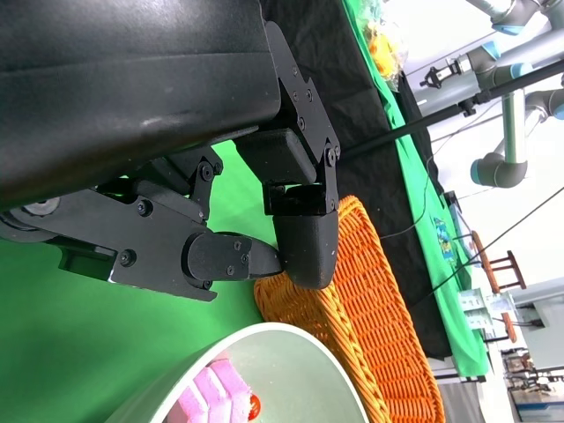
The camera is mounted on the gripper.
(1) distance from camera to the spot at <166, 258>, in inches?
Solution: Measured from the camera, the spot at <166, 258> is 4.2 inches away.
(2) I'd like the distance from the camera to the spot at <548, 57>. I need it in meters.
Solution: The spot at <548, 57> sits 1.373 meters from the camera.
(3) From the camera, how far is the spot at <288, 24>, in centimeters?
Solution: The spot at <288, 24> lies at roughly 86.8 centimeters from the camera.
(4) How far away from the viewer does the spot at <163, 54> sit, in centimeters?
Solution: The spot at <163, 54> has a depth from the camera of 7.0 centimeters.
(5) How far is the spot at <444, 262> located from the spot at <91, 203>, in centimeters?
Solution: Straight-line distance, the spot at <444, 262> to the spot at <91, 203>: 94.2 centimeters.
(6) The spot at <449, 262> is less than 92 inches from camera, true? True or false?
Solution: true
